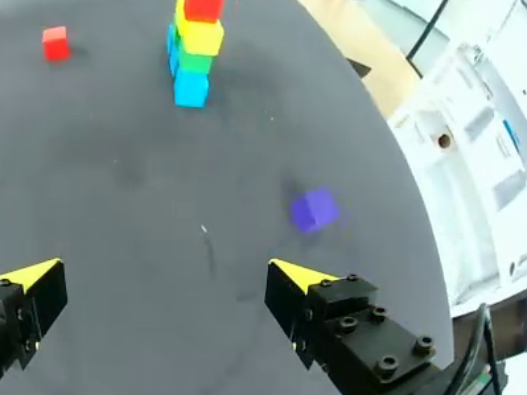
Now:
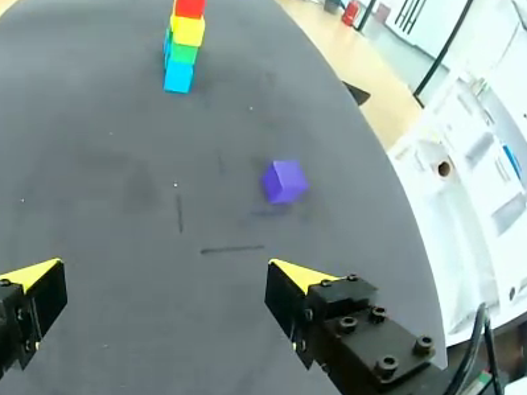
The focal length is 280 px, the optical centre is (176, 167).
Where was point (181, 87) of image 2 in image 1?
[195, 100]
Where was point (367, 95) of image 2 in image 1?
[368, 69]
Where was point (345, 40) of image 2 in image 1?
[334, 3]
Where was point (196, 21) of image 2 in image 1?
[211, 26]
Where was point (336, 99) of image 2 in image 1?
[351, 94]
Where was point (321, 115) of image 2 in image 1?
[340, 116]
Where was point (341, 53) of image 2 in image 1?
[331, 17]
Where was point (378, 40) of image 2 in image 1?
[366, 1]
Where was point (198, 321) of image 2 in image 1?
[243, 367]
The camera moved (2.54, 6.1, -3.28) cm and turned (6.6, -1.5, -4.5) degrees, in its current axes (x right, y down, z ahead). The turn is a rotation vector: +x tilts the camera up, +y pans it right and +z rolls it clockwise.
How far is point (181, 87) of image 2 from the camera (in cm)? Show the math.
In image 1: (195, 100)
Lens distortion: small
Corrected for the turn = (195, 100) rotated by (-6.6, 1.5, 4.5) degrees = (206, 135)
Disparity in y = 135 - 87 = 48 px
Pixels from centre = 135 - 167 = -32 px
Depth = (focal length * move down - pixels from centre * move ahead) / disparity = (280 * 6.1 - (-32) * (-3.28)) / 48 = (1708 - 104.96) / 48 = 1603.04 / 48 = 33.4 cm
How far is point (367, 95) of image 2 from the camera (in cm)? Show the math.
In image 1: (368, 69)
Lens distortion: too large to triangulate
Depth by eye ~ 87.5 cm
